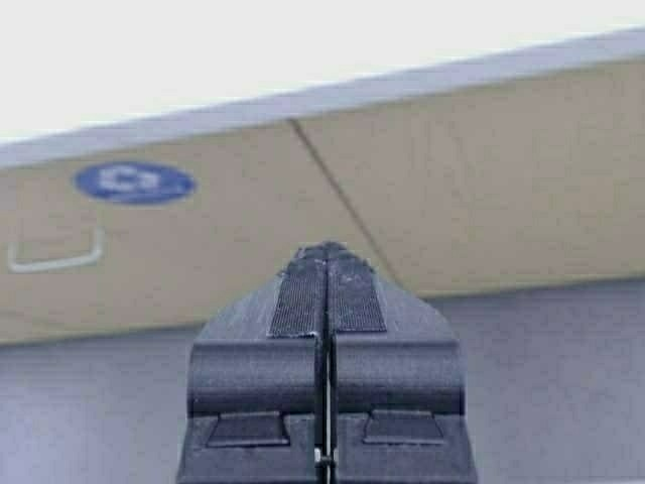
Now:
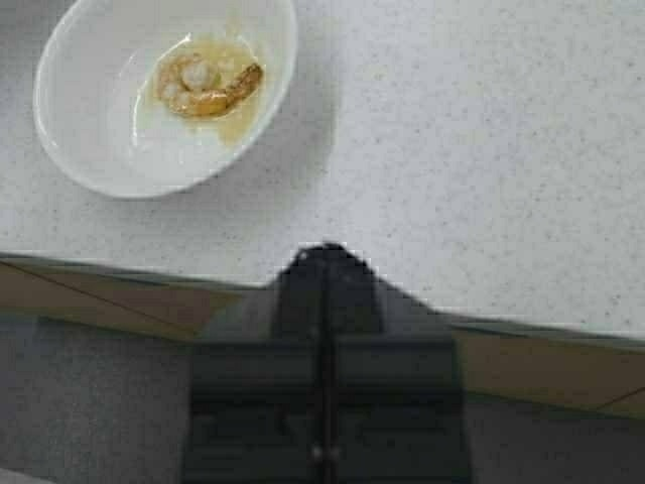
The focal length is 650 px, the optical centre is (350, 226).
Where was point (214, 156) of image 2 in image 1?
out of view
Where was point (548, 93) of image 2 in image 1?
out of view
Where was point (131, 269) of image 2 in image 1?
out of view
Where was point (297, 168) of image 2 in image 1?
out of view
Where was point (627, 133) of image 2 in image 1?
out of view
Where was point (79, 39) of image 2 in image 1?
out of view
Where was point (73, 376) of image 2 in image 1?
out of view
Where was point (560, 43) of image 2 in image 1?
out of view
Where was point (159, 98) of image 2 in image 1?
out of view
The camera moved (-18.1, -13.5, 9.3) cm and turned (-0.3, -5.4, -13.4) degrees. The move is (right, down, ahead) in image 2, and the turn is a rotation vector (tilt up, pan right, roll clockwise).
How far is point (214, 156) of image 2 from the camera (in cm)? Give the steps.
Match in image 1: out of view, so can't triangulate
Depth by eye ~ 34.3 cm
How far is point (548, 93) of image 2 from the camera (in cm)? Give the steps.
Match in image 1: out of view, so can't triangulate
Depth by eye ~ 32.9 cm
